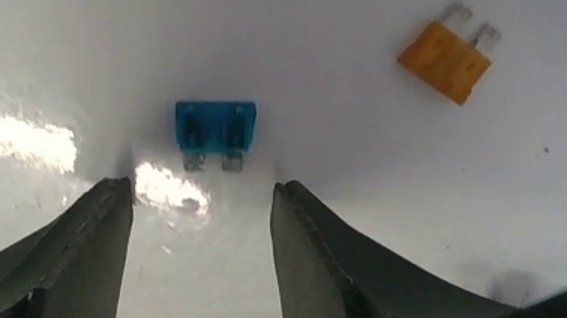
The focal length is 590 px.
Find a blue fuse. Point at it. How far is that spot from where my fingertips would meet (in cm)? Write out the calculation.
Where the fingertips would meet: at (188, 192), depth ~ 14.9 cm
Blue fuse: at (212, 128), depth ~ 14.3 cm
Forward = object depth - fingertip depth = 14.3 - 14.9 = -0.6 cm
Right of the fingertips ~ 0.6 cm
Down from the fingertips ~ -1.6 cm
Straight-line distance = sqrt(forward**2 + right**2 + down**2) = sqrt((-0.6)**2 + 0.6**2 + (-1.6)**2) = 1.8 cm
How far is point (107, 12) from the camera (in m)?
0.132
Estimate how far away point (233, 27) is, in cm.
13.4
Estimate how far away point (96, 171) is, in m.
0.151
